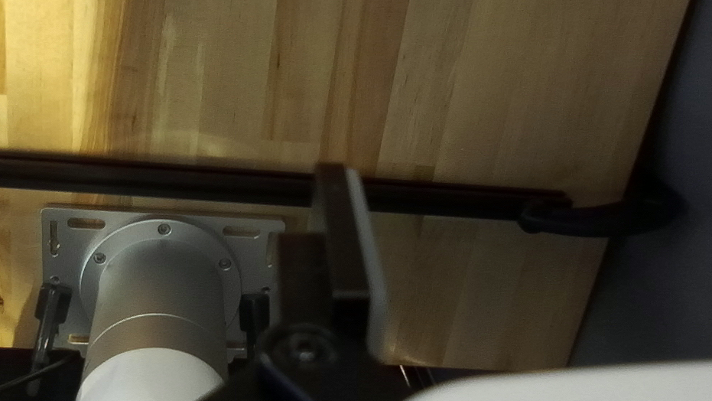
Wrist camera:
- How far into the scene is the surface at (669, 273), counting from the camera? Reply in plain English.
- Around 63.5 centimeters.
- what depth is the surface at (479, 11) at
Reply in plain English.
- I'd estimate 59.1 centimeters.
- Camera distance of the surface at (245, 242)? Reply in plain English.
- 62.2 centimeters, roughly.
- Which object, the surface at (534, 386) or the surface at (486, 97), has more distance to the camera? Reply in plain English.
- The surface at (486, 97), it's more distant.
